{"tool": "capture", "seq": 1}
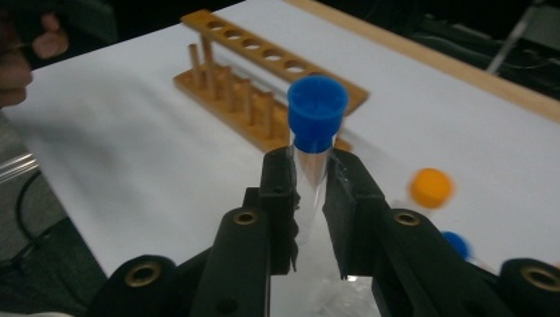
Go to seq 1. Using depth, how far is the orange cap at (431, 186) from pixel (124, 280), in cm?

about 14.8 cm

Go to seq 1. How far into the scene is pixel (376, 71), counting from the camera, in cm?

about 44.4 cm

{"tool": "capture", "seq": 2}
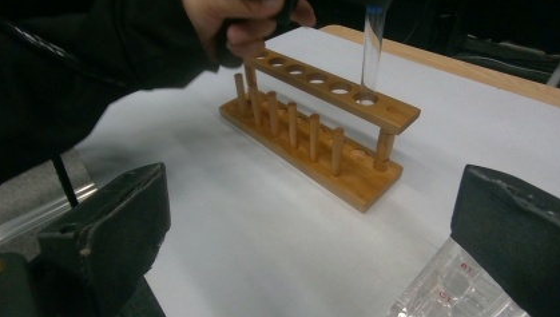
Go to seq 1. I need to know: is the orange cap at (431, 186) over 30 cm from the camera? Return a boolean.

false

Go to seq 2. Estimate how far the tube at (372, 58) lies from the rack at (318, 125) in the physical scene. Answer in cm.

about 7.5 cm

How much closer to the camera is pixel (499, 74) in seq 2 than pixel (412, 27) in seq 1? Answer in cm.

116.8 cm

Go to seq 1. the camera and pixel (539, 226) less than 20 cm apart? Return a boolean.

false

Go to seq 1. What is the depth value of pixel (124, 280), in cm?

about 5.5 cm

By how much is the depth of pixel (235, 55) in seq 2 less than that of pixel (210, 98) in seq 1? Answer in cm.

11.3 cm

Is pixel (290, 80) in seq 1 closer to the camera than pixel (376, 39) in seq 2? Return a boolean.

false

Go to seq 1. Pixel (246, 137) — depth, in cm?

about 33.1 cm

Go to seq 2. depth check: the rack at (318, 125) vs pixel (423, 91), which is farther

pixel (423, 91)

